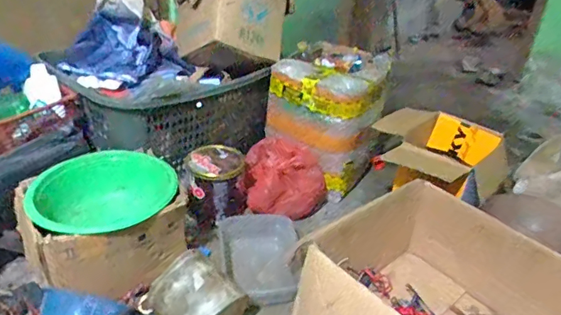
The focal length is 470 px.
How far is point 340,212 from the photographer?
4.058 feet

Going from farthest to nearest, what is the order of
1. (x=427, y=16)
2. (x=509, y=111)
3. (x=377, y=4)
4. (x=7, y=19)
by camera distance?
(x=427, y=16)
(x=509, y=111)
(x=377, y=4)
(x=7, y=19)

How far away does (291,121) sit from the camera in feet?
4.095

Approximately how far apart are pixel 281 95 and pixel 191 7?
1.093 ft

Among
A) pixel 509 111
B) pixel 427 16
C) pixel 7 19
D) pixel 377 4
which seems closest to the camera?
pixel 7 19

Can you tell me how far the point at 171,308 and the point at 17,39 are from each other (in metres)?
0.804

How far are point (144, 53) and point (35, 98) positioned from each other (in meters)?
0.312

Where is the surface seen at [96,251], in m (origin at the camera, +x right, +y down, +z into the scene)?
(-0.335, 0.172, 0.862)

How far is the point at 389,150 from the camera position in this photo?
118.1 centimetres

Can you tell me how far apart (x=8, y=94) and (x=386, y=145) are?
883mm

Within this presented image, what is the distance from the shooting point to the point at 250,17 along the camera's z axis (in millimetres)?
1199

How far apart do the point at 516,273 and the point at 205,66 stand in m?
0.894

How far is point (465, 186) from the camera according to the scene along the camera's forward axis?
3.484ft

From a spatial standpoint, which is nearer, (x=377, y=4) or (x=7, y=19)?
(x=7, y=19)

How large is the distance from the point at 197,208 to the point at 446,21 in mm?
1799

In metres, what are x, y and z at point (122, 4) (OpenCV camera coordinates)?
(-0.425, -0.415, 1.285)

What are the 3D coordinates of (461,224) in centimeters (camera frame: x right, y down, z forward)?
(37.5, 14.0, 95.1)

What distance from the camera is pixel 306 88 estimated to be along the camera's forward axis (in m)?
1.200

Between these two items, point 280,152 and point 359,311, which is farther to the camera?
point 280,152

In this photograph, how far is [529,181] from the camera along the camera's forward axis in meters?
1.247

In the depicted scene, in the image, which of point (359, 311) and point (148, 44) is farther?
point (148, 44)

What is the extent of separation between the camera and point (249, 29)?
1.207m

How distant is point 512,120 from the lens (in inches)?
80.31
